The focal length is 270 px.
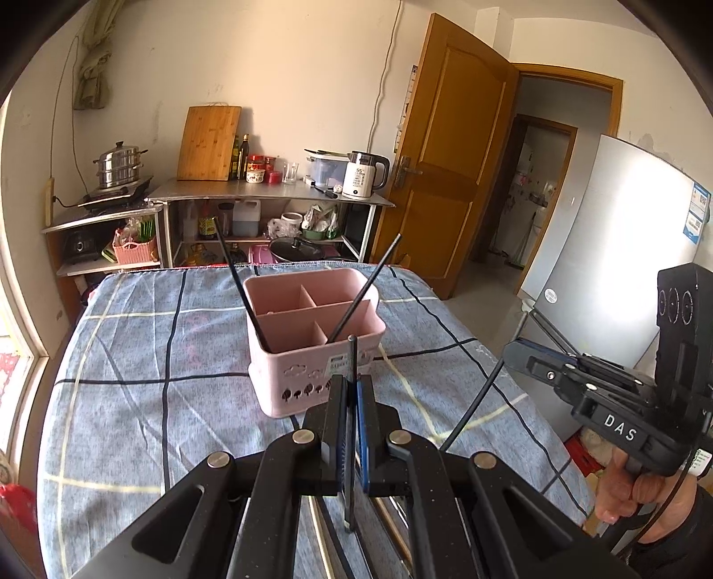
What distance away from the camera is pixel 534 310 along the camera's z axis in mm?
909

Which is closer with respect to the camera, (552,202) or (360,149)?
(360,149)

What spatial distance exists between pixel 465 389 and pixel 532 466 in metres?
0.171

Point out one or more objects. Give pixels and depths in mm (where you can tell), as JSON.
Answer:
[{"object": "pink utensil caddy", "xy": [311, 343]}, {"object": "bamboo cutting board", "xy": [209, 143], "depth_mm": 1111}, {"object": "thin matt black chopstick", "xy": [351, 356]}, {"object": "kettle", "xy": [363, 175], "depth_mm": 1183}, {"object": "steamer pot", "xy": [120, 164]}, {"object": "soft checked cloth", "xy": [133, 356], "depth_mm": 305}]

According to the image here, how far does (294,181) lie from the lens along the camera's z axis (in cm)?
139.1

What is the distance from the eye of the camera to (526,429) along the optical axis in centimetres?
34.3

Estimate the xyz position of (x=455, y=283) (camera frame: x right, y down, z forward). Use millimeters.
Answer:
(820, -229, 2084)

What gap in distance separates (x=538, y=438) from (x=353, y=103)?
177.2 centimetres

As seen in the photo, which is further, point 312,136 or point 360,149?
point 360,149

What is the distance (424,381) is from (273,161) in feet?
4.844

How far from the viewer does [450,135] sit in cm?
126.5

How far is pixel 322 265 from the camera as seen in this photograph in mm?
630

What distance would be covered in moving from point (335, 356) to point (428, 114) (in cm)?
147.0

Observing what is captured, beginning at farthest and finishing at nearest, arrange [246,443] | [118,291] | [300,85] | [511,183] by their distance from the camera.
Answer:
1. [511,183]
2. [300,85]
3. [118,291]
4. [246,443]

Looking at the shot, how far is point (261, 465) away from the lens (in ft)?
0.212

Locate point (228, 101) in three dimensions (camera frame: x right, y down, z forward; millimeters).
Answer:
(-679, -1149, 1049)

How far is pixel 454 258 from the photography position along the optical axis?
1886mm

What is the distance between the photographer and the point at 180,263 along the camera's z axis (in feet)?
4.075
